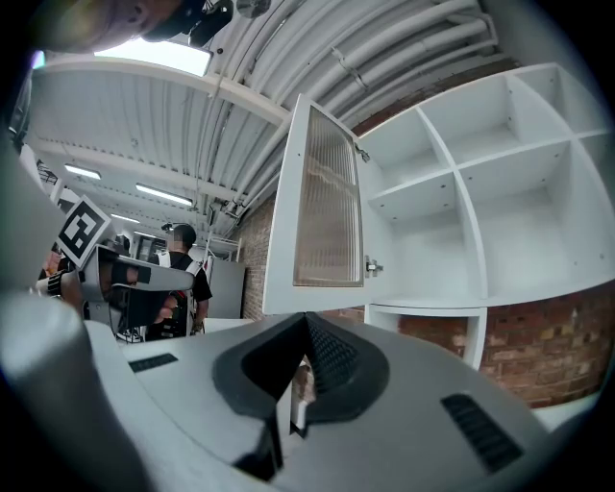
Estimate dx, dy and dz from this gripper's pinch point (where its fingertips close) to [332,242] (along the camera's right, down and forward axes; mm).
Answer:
(62, -54, 211)

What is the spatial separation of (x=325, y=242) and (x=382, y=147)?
548 millimetres

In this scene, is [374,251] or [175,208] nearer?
[374,251]

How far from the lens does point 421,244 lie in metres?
0.459

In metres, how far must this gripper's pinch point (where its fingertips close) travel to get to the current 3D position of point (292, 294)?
0.134

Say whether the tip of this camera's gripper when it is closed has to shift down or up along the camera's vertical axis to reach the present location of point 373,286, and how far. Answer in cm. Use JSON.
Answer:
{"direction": "down", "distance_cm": 7.0}

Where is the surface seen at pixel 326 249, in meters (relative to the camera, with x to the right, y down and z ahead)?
(0.038, 0.013, 0.302)

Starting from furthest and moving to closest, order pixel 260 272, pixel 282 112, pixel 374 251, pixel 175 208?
pixel 175 208 → pixel 260 272 → pixel 282 112 → pixel 374 251

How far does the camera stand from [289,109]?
3.716ft

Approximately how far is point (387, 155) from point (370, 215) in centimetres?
37.3

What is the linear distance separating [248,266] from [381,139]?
2.184 m

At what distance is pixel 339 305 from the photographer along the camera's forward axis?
0.950 feet

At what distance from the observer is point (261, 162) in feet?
4.617

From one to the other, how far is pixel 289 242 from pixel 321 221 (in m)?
0.094

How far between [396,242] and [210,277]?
2121mm

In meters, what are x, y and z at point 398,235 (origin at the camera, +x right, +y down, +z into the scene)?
(0.364, -0.029, 0.532)

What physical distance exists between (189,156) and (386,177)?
2631 millimetres

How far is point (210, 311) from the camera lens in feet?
5.402

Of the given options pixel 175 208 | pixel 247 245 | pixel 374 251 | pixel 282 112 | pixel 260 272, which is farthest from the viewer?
pixel 175 208

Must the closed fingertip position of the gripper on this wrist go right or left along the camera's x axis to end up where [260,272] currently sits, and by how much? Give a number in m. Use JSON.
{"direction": "left", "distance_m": 0.575}

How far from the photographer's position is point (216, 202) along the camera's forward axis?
2956mm

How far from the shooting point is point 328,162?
359mm

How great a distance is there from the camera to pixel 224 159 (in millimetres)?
1819

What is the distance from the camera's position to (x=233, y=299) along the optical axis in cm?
186.9

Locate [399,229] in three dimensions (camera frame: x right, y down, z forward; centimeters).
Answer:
(36.9, -5.6, 53.2)

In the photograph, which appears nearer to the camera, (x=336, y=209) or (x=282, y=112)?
(x=336, y=209)
